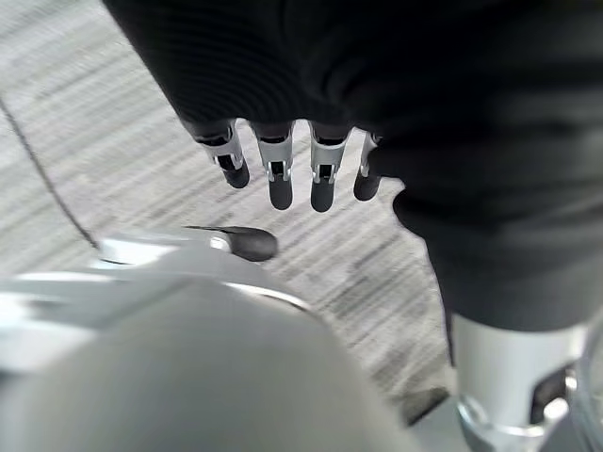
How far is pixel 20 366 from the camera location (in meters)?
0.103

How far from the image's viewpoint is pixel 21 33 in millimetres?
453

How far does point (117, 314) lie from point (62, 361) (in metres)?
0.030

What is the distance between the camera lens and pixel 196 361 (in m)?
0.119

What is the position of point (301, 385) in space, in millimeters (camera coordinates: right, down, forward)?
(-3, 60, 124)

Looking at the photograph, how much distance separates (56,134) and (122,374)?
0.538 metres

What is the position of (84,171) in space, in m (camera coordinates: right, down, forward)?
(-0.363, -0.114, 0.477)

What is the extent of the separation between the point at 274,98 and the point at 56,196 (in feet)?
1.831

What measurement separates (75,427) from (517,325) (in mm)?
126

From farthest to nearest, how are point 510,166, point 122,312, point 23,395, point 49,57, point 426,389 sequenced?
1. point 426,389
2. point 49,57
3. point 122,312
4. point 23,395
5. point 510,166

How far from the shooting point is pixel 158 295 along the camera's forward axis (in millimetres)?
157

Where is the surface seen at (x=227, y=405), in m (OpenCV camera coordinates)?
(-0.029, 0.058, 0.106)

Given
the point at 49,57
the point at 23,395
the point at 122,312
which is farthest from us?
the point at 49,57

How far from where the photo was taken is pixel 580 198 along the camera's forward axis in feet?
0.154

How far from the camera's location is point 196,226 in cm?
51.4

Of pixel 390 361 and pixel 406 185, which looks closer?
pixel 406 185

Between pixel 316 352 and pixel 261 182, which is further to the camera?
pixel 261 182

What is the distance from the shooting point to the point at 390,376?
1.945 feet

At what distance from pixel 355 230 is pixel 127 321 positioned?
47.8 cm

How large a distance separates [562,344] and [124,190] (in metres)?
0.569

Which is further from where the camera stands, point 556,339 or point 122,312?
point 122,312

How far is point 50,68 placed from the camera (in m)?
0.465

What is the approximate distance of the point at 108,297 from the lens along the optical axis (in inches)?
5.96
